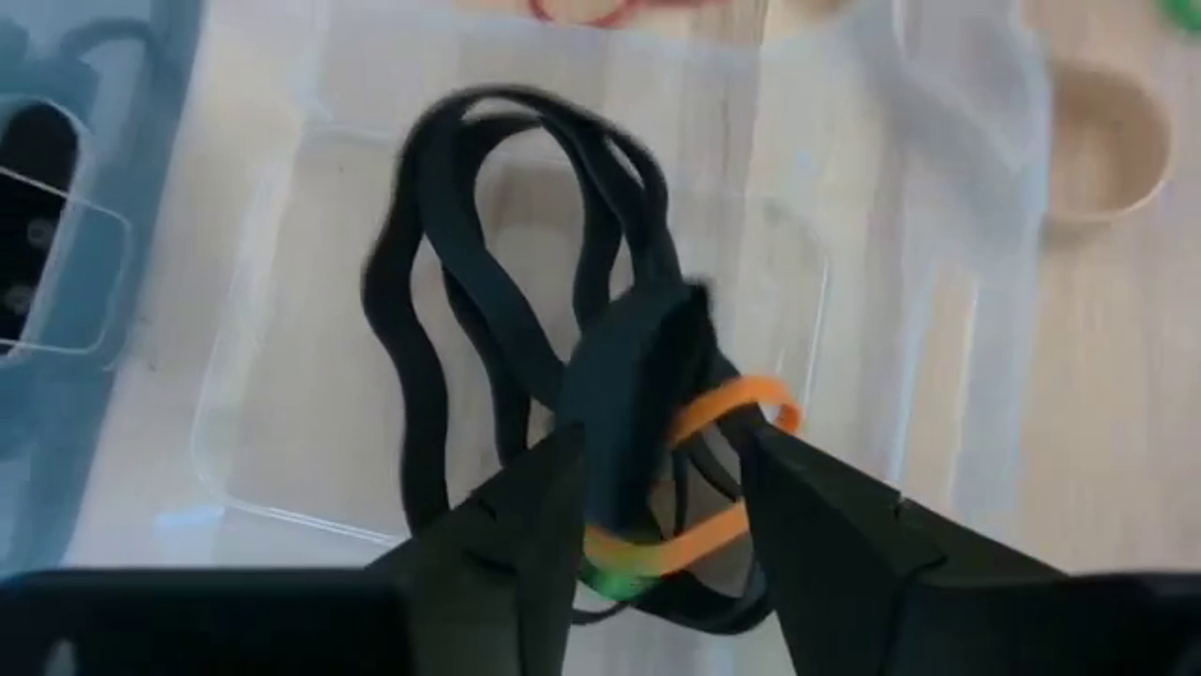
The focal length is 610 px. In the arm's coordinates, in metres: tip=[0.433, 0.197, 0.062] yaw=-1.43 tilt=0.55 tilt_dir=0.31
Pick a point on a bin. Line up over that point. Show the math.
Bin: pixel (263, 376)
Going straight down, the gripper lands at: (663, 445)
Error right in the image ≈ -0.116 m
Error up in the image ≈ 0.021 m
Image right, in the arm's axes = (cos(yaw), sin(yaw)) = (cos(-1.43), sin(-1.43)) = (0.140, -0.990)
Image up, in the arm's axes = (-sin(yaw), cos(yaw)) = (0.990, 0.140)
Move = error right × image right + error up × image up = -0.116 × (0.140, -0.990) + 0.021 × (0.990, 0.140) = (0.005, 0.118) m
Goal = tip + move = (0.433, 0.197) + (0.005, 0.118) = (0.438, 0.315) m
Distance to move = √(0.005² + 0.118²) = 0.118 m
Already lined up (within 0.02 m)? 0.118 ≥ 0.02, so no
